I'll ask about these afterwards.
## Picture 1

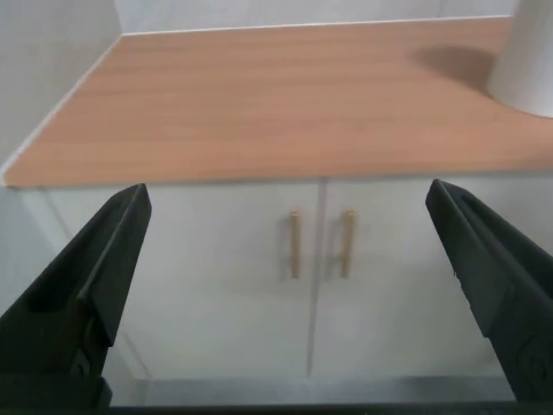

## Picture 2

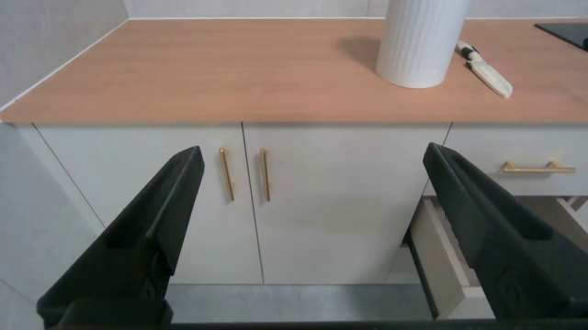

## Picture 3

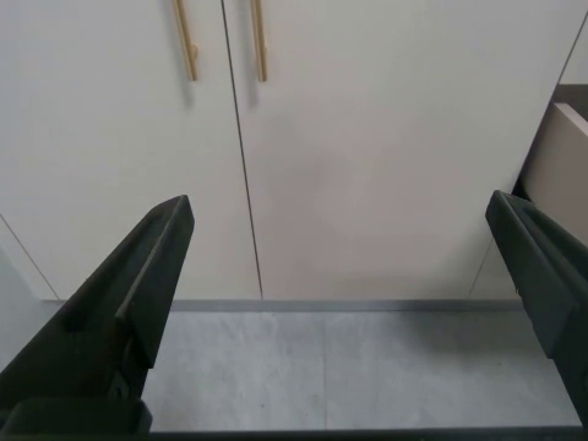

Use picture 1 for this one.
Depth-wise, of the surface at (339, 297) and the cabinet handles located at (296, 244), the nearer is the cabinet handles located at (296, 244).
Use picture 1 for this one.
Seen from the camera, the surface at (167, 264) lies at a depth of 620 millimeters.
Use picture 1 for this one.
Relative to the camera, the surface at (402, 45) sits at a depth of 807 millimeters.
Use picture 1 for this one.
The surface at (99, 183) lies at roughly 483 millimeters from the camera.
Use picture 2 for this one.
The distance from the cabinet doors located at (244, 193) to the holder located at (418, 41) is 468 millimeters.
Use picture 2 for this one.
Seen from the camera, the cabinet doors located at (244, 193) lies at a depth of 687 millimeters.
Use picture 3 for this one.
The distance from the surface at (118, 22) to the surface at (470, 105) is 426 millimeters.
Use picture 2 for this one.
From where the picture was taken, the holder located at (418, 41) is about 553 millimeters away.
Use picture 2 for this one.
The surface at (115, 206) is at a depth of 712 millimeters.
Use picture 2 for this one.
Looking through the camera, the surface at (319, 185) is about 677 millimeters away.
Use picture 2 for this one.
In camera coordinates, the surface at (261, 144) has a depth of 583 millimeters.
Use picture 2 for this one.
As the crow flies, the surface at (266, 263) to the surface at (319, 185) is 382 millimeters.
